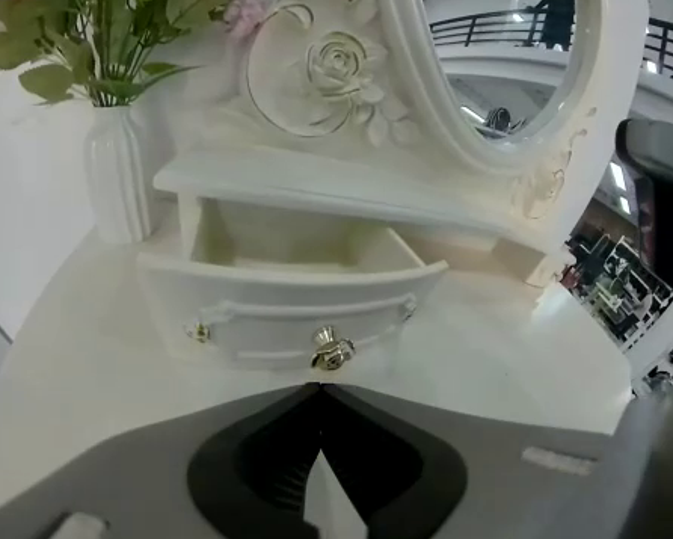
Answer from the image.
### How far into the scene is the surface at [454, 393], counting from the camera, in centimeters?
15.4

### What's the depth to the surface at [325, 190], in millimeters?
143

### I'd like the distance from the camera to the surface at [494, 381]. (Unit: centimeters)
17.4

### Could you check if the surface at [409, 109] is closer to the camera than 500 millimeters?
Yes.

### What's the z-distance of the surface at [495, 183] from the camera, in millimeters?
351

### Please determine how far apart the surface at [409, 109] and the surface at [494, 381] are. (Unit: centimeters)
30.0

